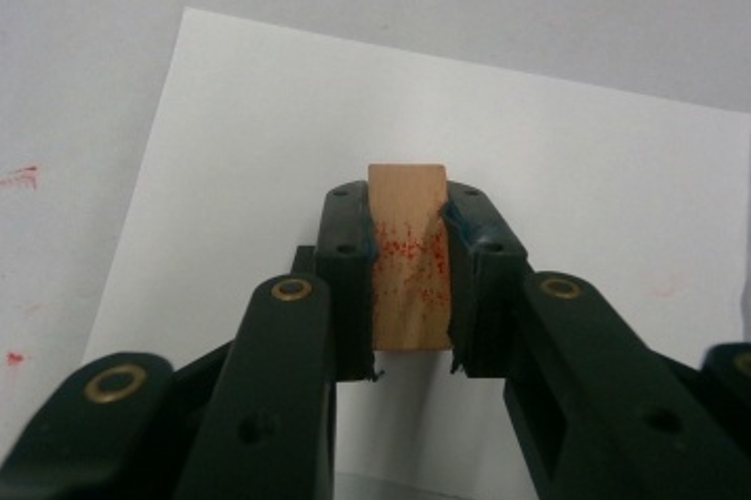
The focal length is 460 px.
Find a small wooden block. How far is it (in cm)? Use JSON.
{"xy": [409, 257], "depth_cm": 9.5}
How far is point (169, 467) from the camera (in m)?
0.060
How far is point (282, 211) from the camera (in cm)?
10.8
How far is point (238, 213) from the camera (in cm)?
10.8
